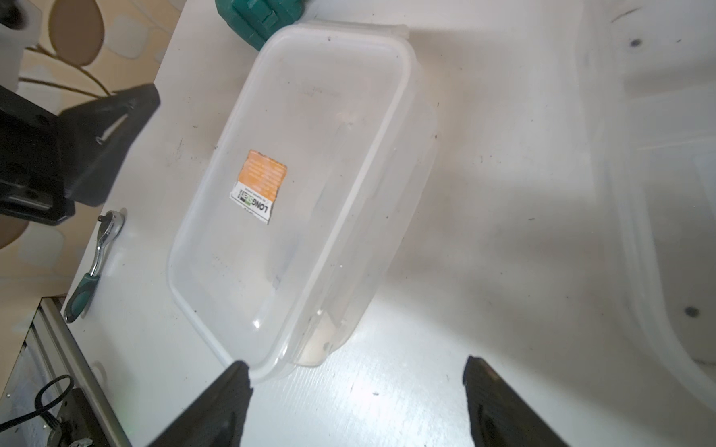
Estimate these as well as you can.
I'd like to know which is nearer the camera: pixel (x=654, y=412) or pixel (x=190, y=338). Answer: Pixel (x=654, y=412)
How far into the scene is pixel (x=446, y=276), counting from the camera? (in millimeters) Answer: About 173 mm
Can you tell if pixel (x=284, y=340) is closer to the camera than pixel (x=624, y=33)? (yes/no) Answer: Yes
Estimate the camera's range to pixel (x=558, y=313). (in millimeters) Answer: About 146 mm
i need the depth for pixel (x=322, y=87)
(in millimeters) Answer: About 152 mm
